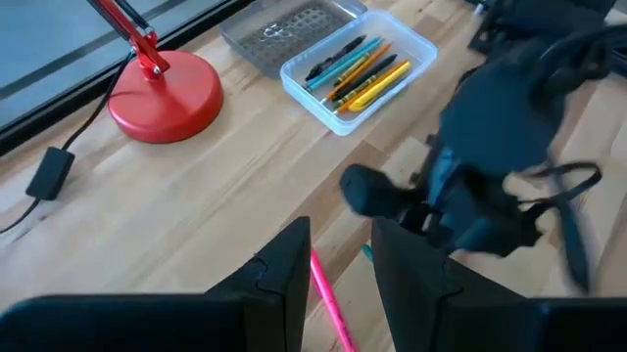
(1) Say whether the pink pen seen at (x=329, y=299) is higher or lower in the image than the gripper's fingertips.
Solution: lower
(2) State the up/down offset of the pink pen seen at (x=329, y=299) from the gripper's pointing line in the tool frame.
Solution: down by 17.2 cm
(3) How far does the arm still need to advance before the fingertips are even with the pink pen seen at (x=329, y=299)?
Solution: 16.6 cm
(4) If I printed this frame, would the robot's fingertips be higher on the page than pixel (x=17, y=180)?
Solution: no
